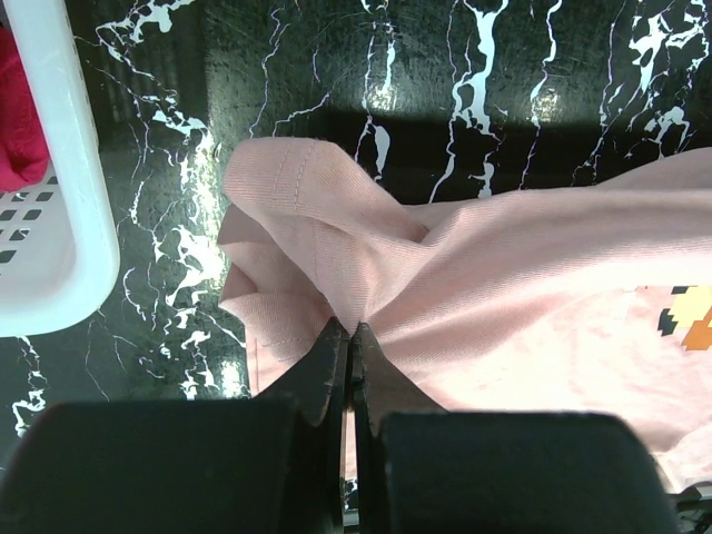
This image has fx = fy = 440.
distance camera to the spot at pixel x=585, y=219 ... 185 millimeters
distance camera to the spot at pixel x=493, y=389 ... 367 millimeters
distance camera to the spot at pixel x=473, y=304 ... 167 millimeters
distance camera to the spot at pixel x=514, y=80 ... 241 millimeters
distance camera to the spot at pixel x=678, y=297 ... 342 millimeters
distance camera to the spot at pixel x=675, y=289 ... 337 millimeters
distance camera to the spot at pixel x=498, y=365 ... 352 millimeters
